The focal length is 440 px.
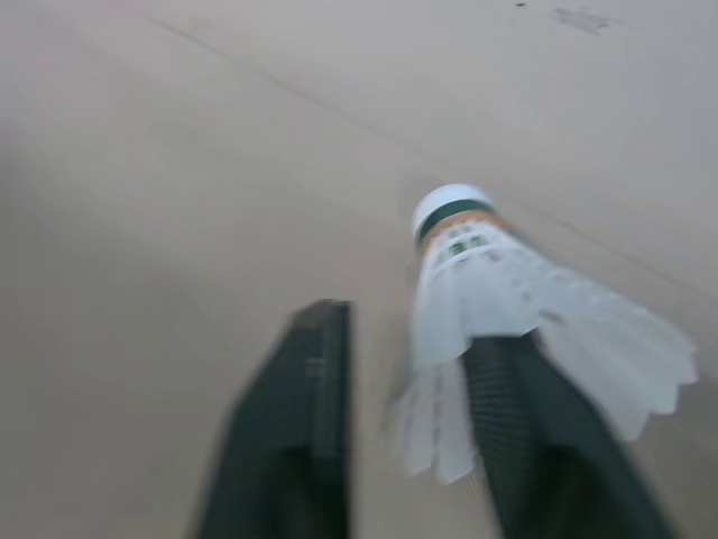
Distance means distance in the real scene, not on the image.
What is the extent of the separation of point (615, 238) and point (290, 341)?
0.363ft

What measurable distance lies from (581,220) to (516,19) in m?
0.128

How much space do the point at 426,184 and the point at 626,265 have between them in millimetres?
65

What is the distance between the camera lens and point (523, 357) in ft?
0.231

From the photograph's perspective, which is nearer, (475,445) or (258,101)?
(475,445)

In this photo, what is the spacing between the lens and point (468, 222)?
0.119 meters

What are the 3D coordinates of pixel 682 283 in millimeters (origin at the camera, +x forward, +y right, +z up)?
(125, 93, -4)

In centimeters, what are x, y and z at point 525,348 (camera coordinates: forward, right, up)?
(7.3, 2.8, -1.3)

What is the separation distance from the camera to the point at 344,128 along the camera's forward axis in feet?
0.513

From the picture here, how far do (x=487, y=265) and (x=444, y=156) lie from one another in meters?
0.061

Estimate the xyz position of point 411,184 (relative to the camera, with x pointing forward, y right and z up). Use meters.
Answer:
(0.144, 0.016, 0.028)

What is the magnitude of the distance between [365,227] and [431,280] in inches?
1.35

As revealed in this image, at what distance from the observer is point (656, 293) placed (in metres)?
0.122

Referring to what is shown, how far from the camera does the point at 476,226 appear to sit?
11.8cm

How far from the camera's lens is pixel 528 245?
0.132 meters

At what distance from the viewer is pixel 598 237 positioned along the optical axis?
134 mm

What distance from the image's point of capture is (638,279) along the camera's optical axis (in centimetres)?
12.5

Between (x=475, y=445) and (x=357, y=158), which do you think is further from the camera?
(x=357, y=158)

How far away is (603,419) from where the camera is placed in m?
0.065

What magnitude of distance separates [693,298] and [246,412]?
0.126 meters
